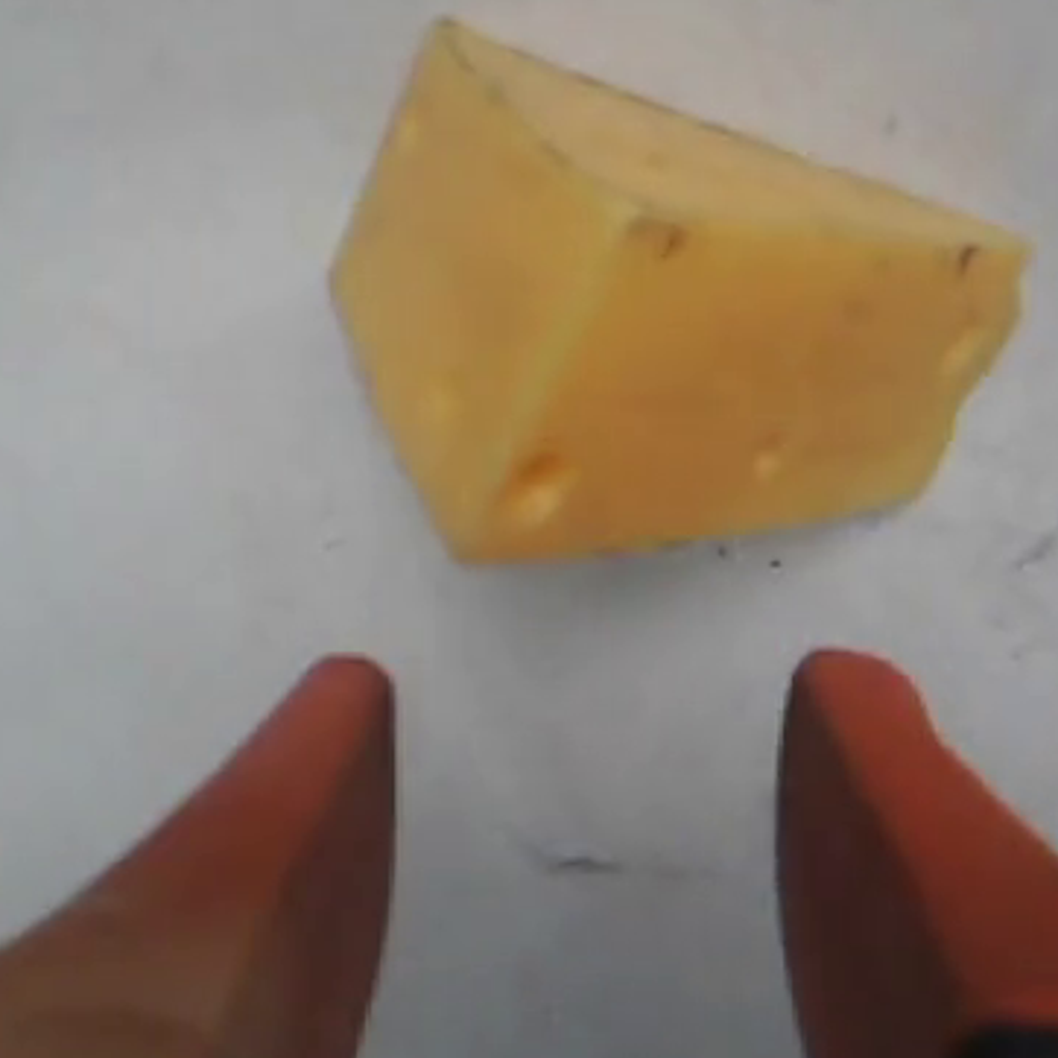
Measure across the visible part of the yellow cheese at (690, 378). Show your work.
Real span ≈ 7.1 cm
Edges: (340, 246), (933, 471)
Span in pixels = √((933 − 340)² + (471 − 246)²) = 634 px
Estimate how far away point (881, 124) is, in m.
0.153
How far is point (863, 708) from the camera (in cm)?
10.6
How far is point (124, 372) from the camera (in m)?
0.163
